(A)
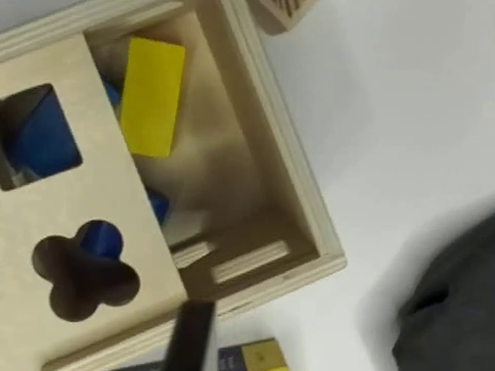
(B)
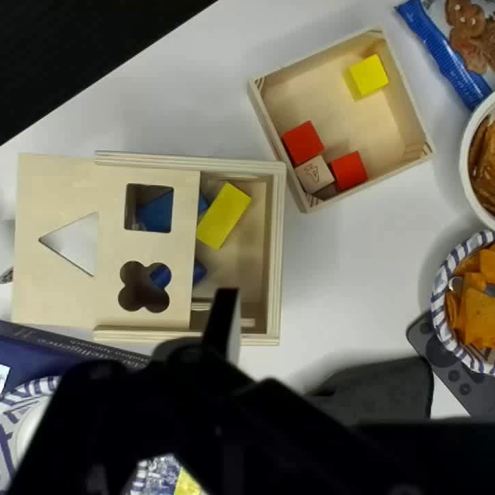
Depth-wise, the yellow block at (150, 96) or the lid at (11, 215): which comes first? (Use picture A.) It looks like the lid is nearer.
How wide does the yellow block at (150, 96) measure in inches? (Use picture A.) I'd put it at 1.2 inches.
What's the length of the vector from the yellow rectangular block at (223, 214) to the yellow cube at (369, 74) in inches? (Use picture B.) roughly 7.8 inches
